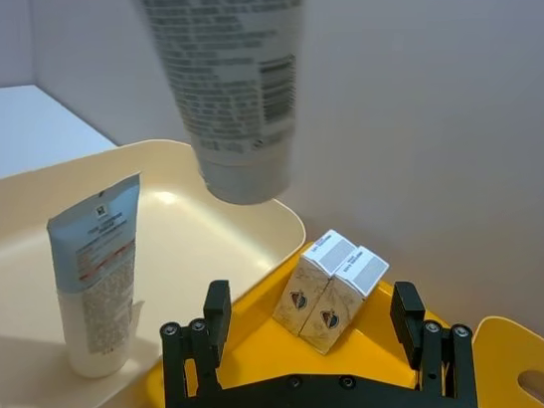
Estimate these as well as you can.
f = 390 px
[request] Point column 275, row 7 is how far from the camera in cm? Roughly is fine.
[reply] It's about 13 cm away.
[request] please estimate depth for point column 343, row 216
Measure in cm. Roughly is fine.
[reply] About 42 cm.
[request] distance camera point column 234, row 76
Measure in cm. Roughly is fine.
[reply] 14 cm.
